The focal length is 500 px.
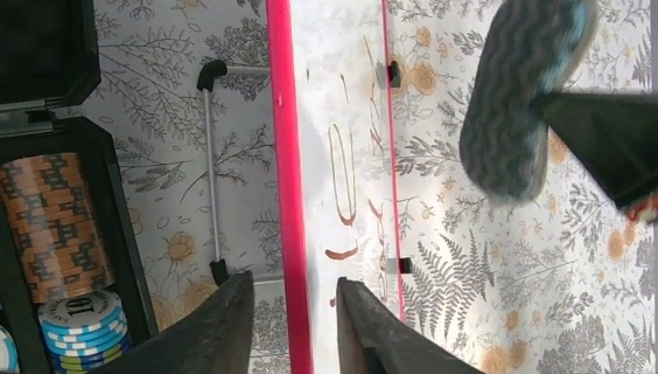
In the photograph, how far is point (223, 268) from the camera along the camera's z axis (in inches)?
13.41

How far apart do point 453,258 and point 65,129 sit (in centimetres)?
36.0

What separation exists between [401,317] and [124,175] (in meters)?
0.262

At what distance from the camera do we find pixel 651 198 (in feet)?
0.970

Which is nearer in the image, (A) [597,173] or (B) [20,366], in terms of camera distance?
(B) [20,366]

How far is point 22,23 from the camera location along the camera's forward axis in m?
0.229

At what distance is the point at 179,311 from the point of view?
1.064 ft

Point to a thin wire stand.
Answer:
(208, 166)

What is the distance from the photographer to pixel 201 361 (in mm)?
78

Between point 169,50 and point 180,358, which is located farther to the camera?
point 169,50

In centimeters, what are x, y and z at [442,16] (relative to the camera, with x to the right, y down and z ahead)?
(10.6, -15.9, 49.3)

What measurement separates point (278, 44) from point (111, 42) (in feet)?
0.707

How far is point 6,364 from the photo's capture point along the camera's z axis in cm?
21.7

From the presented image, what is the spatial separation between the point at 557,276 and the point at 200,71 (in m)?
0.465

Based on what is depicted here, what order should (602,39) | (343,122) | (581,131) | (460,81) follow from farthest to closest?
(602,39) → (460,81) → (581,131) → (343,122)

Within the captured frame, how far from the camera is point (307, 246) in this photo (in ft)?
0.477

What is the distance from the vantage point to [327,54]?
178 millimetres

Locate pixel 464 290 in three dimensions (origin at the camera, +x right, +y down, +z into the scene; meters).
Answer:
(0.132, 0.102, 0.493)
